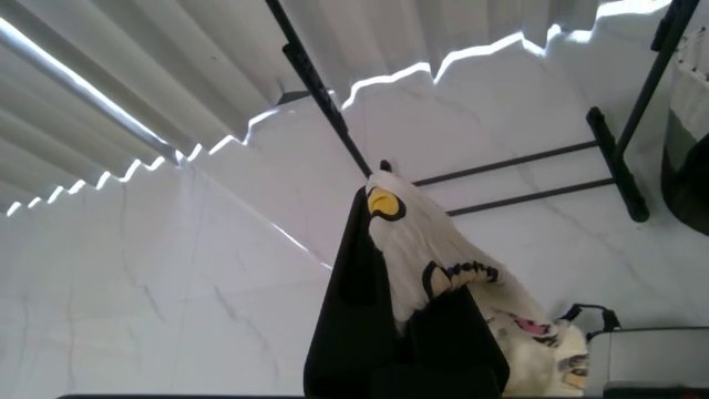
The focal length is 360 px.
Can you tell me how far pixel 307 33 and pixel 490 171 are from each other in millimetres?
833

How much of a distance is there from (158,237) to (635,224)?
5.888 feet

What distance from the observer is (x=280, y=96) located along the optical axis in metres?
1.725

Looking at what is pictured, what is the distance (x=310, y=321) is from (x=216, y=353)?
0.372 m

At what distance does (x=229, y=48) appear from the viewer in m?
1.441

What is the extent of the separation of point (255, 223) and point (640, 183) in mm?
1330

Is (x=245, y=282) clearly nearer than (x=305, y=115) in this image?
Yes

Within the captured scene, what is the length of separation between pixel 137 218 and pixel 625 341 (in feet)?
6.197

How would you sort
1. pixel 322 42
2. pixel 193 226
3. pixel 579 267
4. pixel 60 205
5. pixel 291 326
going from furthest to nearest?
pixel 60 205
pixel 193 226
pixel 322 42
pixel 291 326
pixel 579 267

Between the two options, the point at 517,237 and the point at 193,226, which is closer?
the point at 517,237

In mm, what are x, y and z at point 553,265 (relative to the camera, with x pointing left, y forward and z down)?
(-579, 1039, 187)

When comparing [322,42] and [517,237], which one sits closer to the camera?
[517,237]

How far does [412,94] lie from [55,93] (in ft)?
4.710

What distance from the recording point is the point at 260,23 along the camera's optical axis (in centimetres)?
136.8

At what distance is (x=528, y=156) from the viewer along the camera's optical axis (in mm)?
1210

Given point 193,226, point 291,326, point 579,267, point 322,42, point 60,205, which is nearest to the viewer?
point 579,267

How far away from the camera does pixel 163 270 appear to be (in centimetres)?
153.2

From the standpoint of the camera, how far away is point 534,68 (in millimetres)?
1354

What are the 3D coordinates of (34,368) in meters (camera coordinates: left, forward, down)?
(1.355, 1.520, 0.713)

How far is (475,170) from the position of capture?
1.256 m

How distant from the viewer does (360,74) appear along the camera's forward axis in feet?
5.033

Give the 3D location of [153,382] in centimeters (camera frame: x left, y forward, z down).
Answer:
(72.3, 129.2, 65.9)

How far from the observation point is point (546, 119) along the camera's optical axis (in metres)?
1.253
